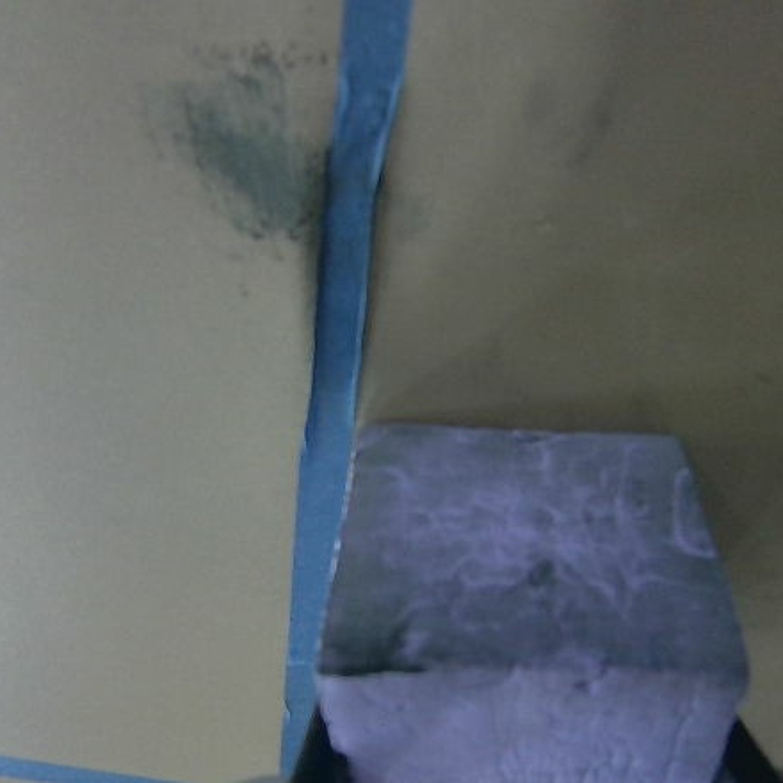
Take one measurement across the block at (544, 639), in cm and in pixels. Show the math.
True size ≈ 5.8 cm
Edges: (322, 639), (741, 639)
Apparent size = 741 - 322 = 419 px
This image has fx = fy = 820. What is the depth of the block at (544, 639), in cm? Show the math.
Distance = focal length · true size / apparent size = 820 · 5.8 / 419 = 11.4 cm
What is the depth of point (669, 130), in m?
0.128
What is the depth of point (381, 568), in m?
0.124
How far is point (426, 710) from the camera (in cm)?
11.3
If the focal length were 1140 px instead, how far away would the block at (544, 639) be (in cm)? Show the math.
Distance = focal length · true size / apparent size = 1140 · 5.8 / 419 = 15.8 cm
